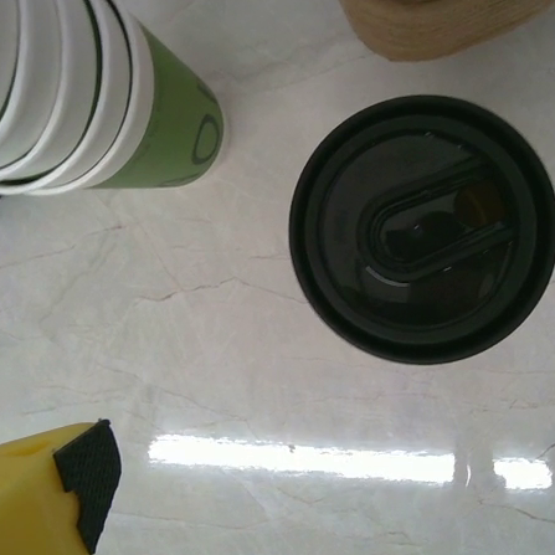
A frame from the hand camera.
Prompt: Compute the lateral displacement of the takeout coffee at [422, 226] from the center of the fingertips. Give it in centimetres.
Response: 2.1 right

Prompt: Determine if the end effector, advanced 4 cm along its pointing direction, would still be short of the takeout coffee at [422, 226]. Answer yes or no.
Response: yes

